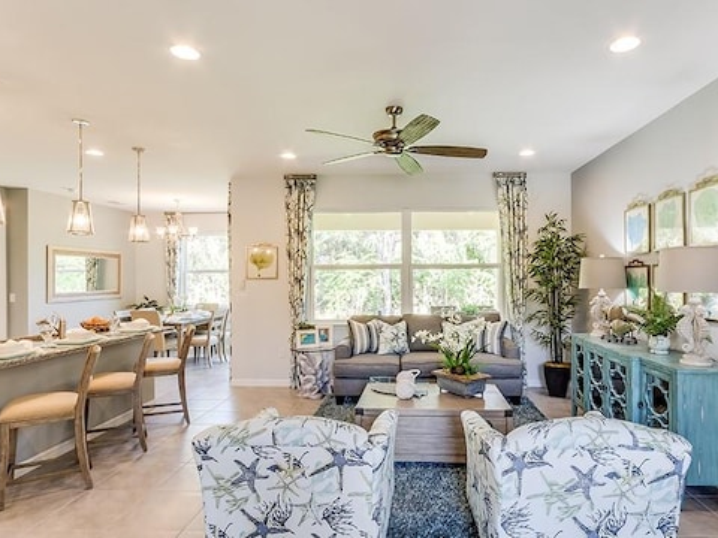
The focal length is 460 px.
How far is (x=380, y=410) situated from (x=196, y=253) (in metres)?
7.02

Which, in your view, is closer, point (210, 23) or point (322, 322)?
point (210, 23)

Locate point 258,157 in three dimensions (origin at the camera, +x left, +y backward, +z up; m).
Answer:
(1.09, -5.18, 1.22)

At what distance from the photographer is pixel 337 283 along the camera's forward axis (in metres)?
6.18

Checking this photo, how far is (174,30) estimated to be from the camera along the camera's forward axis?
255cm

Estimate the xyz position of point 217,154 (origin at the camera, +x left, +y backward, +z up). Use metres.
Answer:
(1.49, -5.10, 1.22)

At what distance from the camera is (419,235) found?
236 inches

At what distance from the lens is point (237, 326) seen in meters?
6.18

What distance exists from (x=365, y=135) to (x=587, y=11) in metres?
2.29

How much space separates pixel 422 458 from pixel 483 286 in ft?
10.0

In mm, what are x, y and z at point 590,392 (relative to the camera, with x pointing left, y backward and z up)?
(-2043, -3867, -1090)

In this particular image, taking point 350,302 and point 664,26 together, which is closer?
point 664,26

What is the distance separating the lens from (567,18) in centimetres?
224

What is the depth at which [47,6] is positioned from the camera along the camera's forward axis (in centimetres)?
239

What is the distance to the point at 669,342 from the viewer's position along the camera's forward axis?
3.17 meters

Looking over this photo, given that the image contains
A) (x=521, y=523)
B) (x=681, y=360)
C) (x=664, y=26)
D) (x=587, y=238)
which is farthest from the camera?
(x=587, y=238)

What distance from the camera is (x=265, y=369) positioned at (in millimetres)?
6090

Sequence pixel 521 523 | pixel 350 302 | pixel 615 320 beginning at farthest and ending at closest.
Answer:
pixel 350 302 > pixel 615 320 > pixel 521 523

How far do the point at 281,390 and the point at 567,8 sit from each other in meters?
4.97

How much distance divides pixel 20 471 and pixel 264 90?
3.21 meters

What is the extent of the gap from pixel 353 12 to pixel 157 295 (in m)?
8.23

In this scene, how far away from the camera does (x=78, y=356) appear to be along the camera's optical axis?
4.08 meters

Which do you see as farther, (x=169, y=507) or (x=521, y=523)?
(x=169, y=507)
